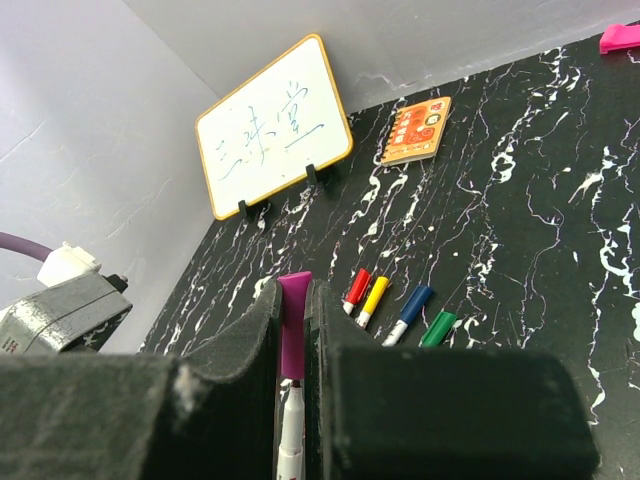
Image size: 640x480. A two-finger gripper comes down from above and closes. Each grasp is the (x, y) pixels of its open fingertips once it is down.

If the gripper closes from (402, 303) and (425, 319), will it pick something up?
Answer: Yes

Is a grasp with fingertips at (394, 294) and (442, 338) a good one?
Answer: No

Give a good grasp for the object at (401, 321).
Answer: [[399, 304], [426, 319]]

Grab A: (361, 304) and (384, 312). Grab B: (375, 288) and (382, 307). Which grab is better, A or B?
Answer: A

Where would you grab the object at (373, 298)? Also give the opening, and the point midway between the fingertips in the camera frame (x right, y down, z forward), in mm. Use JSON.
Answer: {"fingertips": [[367, 294], [390, 301]], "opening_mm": 32, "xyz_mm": [60, 56, 410]}

